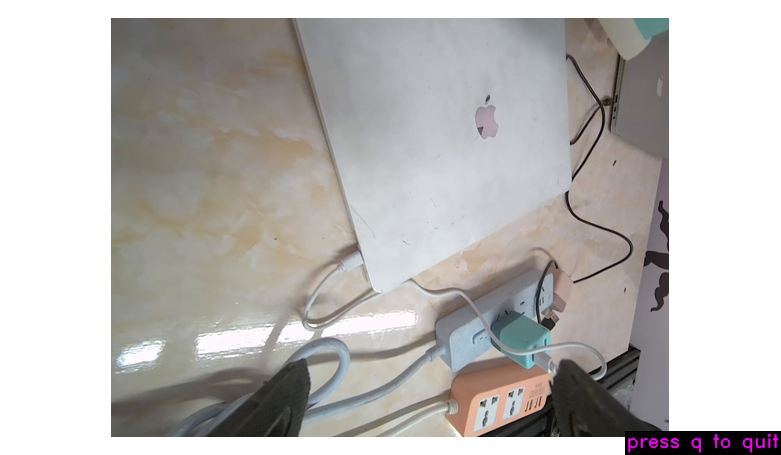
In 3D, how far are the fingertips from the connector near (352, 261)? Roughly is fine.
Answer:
About 5 inches
